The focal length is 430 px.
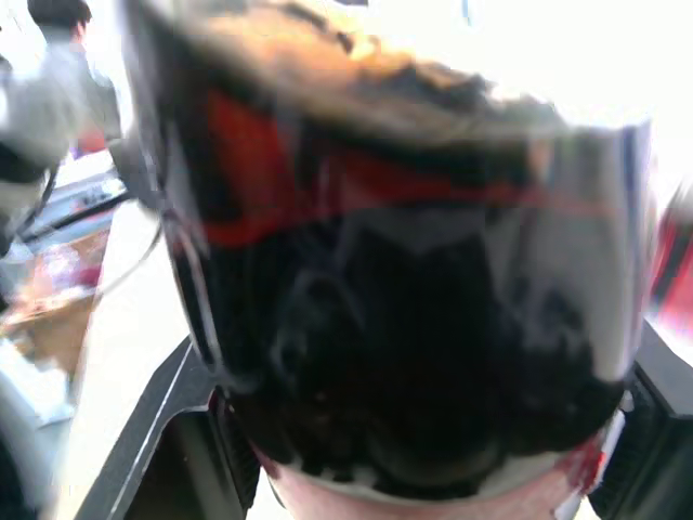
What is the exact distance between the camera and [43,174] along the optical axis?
292 millimetres

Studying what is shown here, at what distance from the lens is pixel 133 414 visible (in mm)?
62

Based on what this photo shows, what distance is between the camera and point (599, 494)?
0.07 m

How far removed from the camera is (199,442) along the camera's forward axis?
0.06 metres

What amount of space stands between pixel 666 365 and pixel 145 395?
7.8cm

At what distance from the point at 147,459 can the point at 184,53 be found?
0.05 meters

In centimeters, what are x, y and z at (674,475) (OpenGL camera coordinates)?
(4.6, -3.0, -5.9)

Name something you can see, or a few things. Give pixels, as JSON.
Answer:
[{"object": "cola bottle", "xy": [412, 291]}]

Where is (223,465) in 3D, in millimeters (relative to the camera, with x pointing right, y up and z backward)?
(-18, -32, -65)

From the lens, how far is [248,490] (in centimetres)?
7.1

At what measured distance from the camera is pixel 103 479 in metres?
0.06

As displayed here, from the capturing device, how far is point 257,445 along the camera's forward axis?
0.209ft

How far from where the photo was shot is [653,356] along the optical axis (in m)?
0.06

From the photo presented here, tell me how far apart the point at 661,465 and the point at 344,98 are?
0.07 m
